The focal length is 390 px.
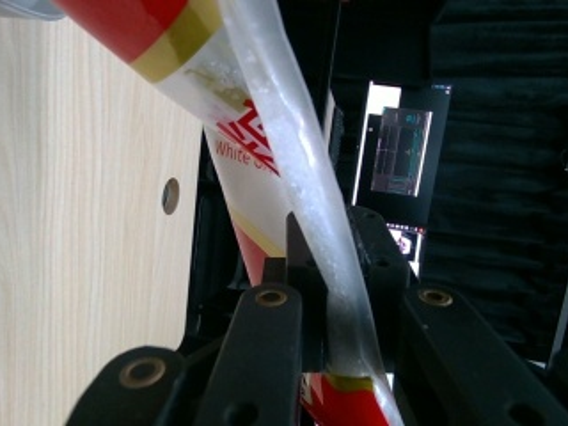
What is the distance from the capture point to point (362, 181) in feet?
5.705

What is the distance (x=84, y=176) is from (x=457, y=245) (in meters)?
1.998

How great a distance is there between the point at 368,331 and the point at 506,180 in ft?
7.090

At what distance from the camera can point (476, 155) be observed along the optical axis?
75.84 inches

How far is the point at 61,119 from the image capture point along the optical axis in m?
0.309

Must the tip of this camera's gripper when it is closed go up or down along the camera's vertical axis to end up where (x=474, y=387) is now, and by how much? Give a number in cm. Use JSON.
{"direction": "down", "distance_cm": 1.7}

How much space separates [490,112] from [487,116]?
0.024 meters

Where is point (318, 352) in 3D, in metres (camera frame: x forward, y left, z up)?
(0.081, -0.007, -0.029)

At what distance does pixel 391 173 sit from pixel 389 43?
56.6cm

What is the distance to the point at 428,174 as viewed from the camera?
66.88 inches

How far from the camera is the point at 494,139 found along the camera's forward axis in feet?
6.237

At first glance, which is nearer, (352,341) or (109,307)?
(352,341)

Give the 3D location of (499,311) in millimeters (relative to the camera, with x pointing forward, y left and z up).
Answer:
(2012, -1154, -527)

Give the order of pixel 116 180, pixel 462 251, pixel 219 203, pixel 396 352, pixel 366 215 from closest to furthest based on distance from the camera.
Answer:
pixel 396 352 → pixel 366 215 → pixel 116 180 → pixel 219 203 → pixel 462 251

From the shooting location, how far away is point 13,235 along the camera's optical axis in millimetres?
282

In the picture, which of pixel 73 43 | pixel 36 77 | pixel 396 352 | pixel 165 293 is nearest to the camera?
pixel 396 352

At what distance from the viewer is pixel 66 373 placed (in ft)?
1.186

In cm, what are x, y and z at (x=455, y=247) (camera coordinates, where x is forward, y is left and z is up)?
(200.9, -90.9, -18.3)

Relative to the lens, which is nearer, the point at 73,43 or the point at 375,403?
the point at 375,403

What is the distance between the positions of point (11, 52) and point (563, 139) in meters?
2.241

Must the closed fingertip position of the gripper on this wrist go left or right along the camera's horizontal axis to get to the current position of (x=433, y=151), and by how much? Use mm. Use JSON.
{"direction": "right", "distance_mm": 650}

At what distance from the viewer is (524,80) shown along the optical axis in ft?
6.030

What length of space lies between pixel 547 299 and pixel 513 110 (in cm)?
99.3

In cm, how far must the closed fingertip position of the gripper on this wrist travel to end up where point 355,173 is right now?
167.2

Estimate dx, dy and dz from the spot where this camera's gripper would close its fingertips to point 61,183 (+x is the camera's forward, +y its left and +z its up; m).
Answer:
(0.208, 0.194, 0.030)

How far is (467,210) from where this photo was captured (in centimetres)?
197.2
